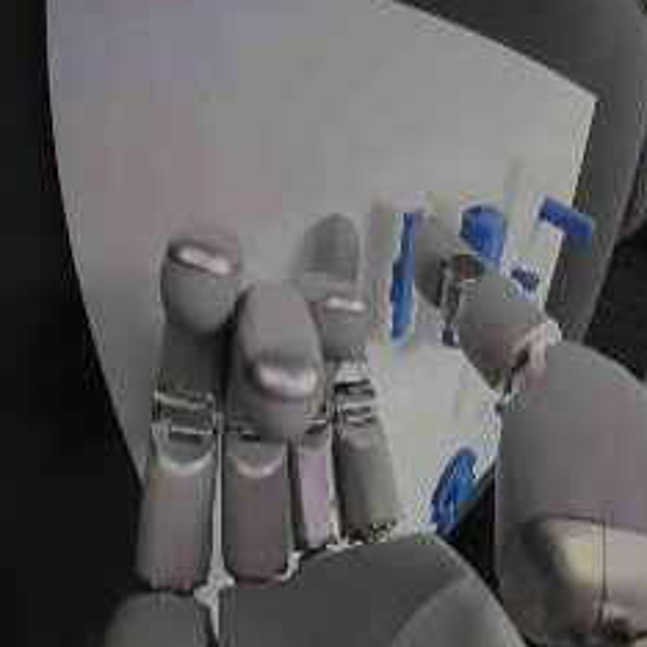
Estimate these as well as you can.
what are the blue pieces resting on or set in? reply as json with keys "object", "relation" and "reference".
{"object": "blue pieces", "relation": "on", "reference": "pale board"}

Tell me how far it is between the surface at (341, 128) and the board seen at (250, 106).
Estimated: 37 mm.

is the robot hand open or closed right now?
it's partly open, with the fingers curled and the thumb held apart from them.

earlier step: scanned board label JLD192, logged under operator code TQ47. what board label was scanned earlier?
the board label scanned earlier was JLD192.

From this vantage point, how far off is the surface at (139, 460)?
Its depth is about 134 mm.

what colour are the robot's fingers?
mostly grey

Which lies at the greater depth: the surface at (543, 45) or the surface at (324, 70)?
The surface at (543, 45) is farther.

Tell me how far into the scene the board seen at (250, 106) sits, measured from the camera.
Somewhere near 109 mm.

